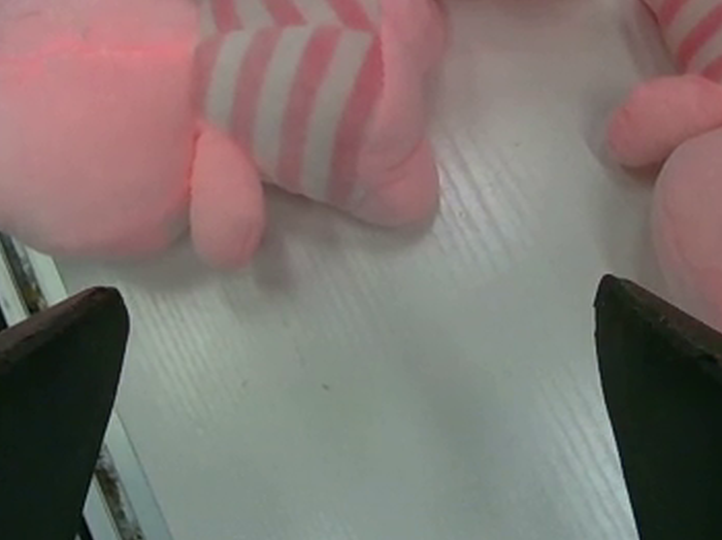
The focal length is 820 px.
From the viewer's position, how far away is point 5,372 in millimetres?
106

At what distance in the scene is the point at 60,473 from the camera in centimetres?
12.4

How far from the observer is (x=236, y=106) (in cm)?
27.1

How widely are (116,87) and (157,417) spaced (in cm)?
13.0

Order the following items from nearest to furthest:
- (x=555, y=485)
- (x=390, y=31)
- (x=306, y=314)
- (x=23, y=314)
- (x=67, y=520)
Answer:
(x=67, y=520)
(x=390, y=31)
(x=555, y=485)
(x=306, y=314)
(x=23, y=314)

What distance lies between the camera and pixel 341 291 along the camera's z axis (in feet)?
1.060

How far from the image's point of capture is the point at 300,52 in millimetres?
261

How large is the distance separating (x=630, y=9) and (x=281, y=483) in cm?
23.5

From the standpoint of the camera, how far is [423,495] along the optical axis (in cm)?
30.8

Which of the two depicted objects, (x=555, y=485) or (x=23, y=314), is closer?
(x=555, y=485)

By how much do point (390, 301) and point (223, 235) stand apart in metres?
0.074

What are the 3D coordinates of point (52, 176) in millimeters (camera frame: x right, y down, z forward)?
(-101, -31, 269)

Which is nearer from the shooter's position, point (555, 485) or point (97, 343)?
point (97, 343)

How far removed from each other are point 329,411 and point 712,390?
0.231 m

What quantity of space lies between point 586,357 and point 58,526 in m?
0.225

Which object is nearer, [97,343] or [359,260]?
[97,343]

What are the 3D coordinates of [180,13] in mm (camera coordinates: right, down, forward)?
(-62, -89, 276)

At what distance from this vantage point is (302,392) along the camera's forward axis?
0.319m

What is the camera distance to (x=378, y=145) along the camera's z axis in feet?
0.893

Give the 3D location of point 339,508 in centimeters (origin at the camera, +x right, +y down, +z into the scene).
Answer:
(-0.8, 8.8, 31.1)

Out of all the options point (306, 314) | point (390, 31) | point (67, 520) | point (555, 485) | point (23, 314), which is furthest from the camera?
point (23, 314)

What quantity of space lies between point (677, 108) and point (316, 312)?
0.154 metres

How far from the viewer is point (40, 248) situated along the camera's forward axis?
0.938 ft
